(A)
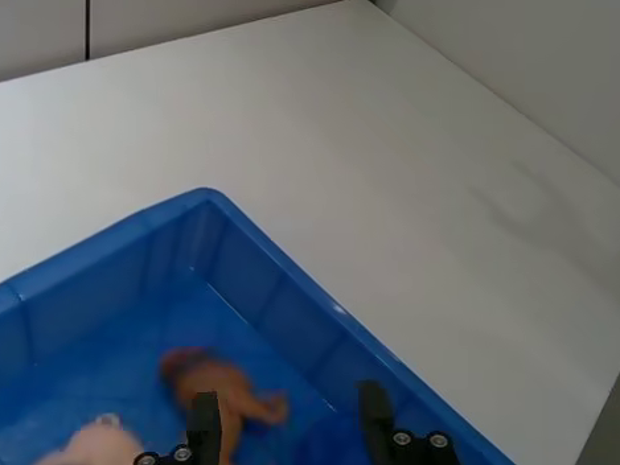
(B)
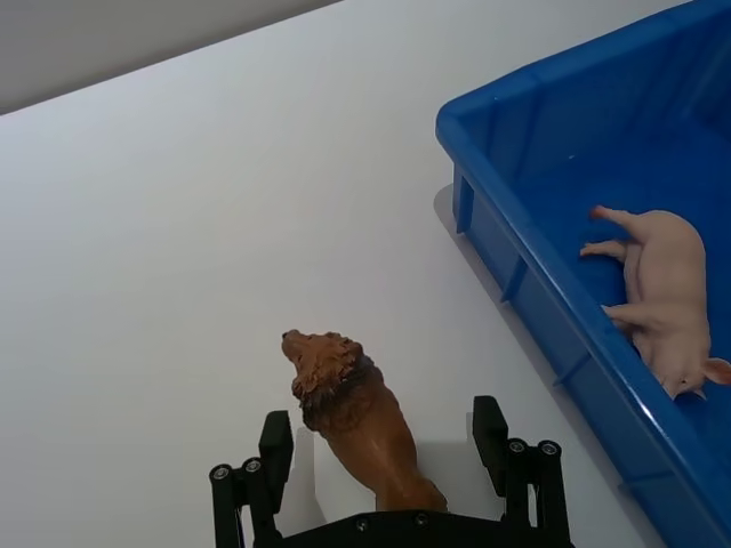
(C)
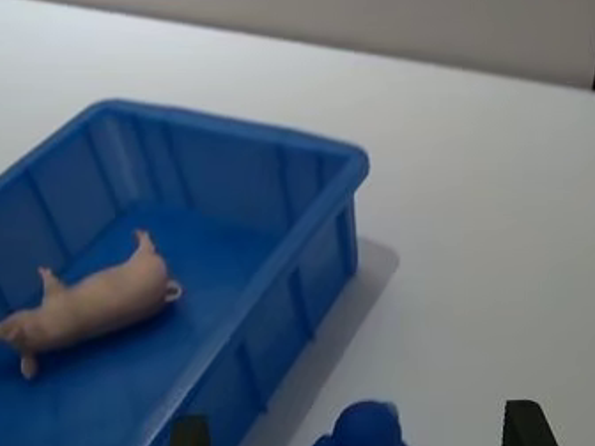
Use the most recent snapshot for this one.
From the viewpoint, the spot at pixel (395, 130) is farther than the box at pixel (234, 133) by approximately 0.116 m.
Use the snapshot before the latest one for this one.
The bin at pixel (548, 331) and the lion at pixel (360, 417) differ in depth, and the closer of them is the lion.
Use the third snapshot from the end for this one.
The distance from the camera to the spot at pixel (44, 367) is 0.268 m.
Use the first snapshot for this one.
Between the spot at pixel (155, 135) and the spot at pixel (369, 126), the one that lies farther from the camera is the spot at pixel (369, 126).
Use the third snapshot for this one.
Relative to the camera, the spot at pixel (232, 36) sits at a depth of 0.624 m.
